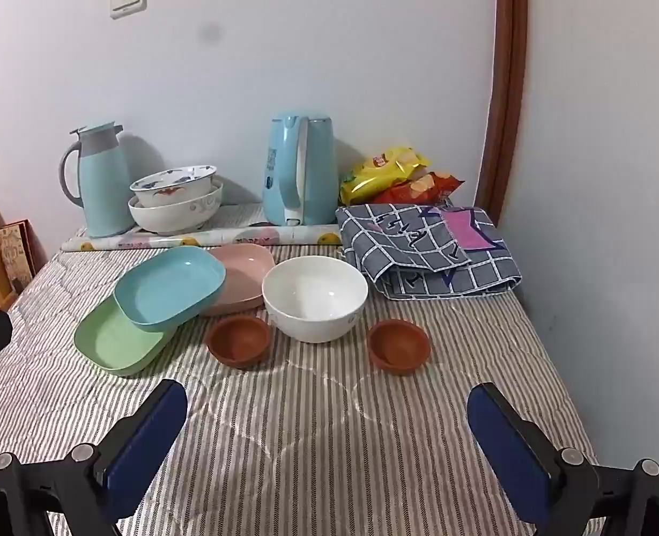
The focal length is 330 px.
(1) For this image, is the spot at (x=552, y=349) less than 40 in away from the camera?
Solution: Yes.
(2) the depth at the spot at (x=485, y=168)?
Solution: Close to 690 mm.
